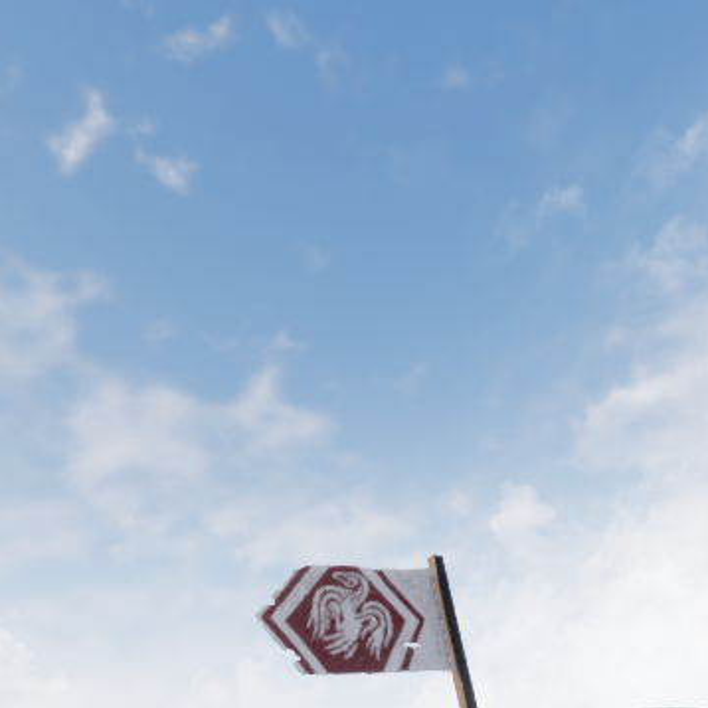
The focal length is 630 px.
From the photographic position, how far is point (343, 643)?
8.36 meters

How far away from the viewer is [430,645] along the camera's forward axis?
351 inches

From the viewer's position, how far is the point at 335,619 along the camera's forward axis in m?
8.52

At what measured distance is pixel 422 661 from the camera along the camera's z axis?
8.71 metres

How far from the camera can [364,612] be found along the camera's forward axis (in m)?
8.79

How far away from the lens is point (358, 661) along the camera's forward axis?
831 centimetres

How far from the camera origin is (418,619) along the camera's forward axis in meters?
9.08

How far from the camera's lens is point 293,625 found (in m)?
8.21

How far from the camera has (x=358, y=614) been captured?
8.72 meters
